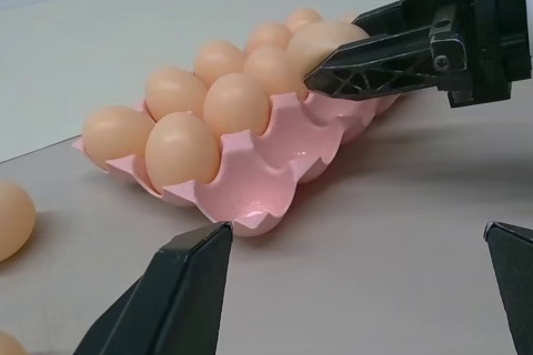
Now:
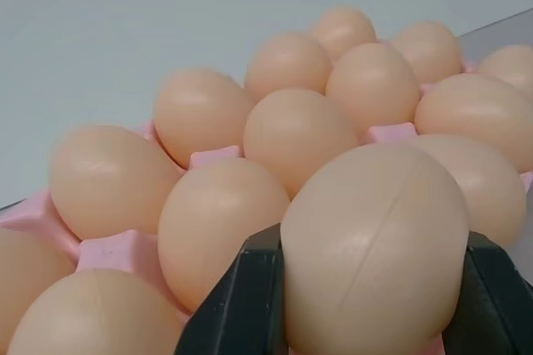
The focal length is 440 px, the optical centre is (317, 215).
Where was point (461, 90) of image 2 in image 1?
hidden
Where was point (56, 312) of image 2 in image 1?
[167, 124]
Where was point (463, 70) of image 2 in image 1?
hidden
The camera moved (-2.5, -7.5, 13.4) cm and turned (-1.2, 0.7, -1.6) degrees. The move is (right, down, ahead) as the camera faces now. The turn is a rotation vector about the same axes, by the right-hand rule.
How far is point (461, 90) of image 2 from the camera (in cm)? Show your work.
Same point in image 1: hidden, so can't triangulate
Estimated depth: about 15.5 cm
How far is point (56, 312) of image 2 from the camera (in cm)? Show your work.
Same point in image 1: (167, 124)
Lens distortion: small
Without the rotation = (167, 124) rotated by (1.2, -0.7, 1.6) degrees = (163, 110)
Parallax in y = 110 - 312 = -202 px
Pixels from centre = 110 - 215 = -105 px
Depth = (focal length * move down - pixels from centre * move ahead) / parallax = (440 * (-7.5) - (-105) * 13.4) / (-202) = (-3300 - (-1407)) / (-202) = -1893 / (-202) = 9.4 cm
